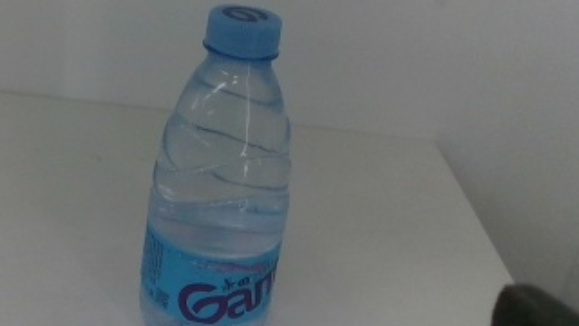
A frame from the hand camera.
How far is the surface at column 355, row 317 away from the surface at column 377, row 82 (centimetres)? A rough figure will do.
25 cm
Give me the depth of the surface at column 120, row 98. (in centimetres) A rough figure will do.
63 cm
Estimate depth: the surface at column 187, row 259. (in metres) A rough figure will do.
0.36 m
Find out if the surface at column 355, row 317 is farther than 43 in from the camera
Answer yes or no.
No
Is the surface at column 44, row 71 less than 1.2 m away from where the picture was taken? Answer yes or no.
Yes
